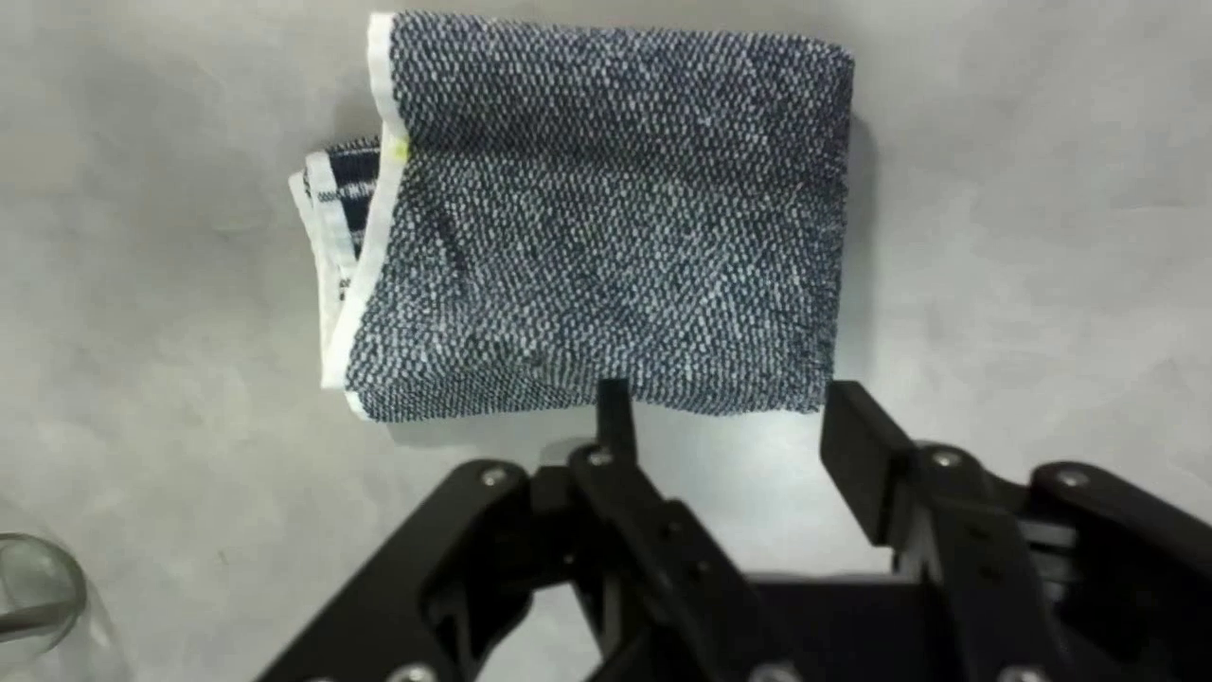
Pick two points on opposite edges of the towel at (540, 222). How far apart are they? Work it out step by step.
Actual size: about 23.5 cm
Endpoints: (299, 210), (842, 238)
Apparent size = sqrt((842 - 299)^2 + (238 - 210)^2) = 544 px
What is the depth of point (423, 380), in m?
0.293
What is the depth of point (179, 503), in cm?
40.2
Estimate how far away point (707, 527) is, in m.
0.352
